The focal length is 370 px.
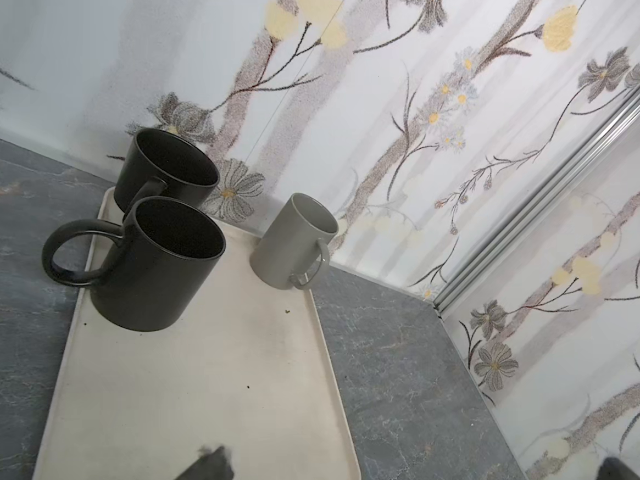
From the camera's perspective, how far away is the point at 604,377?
1.946 feet

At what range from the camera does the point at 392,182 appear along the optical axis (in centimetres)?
71.0

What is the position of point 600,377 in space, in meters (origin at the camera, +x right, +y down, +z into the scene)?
(0.541, 0.251, 0.598)

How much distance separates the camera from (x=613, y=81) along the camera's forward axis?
66.7cm

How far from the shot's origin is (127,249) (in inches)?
14.34

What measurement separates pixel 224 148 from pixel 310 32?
0.197 metres

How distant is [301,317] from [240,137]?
0.870ft

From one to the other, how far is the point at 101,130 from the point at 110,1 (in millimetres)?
143

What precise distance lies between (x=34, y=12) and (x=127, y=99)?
100 mm

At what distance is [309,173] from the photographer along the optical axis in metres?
0.658

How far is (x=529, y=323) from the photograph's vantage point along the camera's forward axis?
0.745 metres

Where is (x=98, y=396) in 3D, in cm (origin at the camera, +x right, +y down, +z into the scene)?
(-17.0, 11.8, 33.9)

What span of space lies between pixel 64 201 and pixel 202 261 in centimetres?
20.1

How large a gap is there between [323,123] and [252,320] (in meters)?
0.307

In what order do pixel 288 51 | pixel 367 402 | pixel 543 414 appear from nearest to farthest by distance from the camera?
1. pixel 367 402
2. pixel 288 51
3. pixel 543 414

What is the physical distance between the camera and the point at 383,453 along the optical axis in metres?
0.452

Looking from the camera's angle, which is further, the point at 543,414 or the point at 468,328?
the point at 468,328

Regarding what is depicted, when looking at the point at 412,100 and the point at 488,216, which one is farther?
the point at 488,216

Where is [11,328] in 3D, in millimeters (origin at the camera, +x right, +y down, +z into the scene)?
(-231, 66, 352)

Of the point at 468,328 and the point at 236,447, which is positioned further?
the point at 468,328

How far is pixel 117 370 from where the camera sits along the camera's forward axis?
36.3cm

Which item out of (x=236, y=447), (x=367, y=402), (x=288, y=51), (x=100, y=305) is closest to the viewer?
(x=236, y=447)

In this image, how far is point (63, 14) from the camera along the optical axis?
48.4 cm
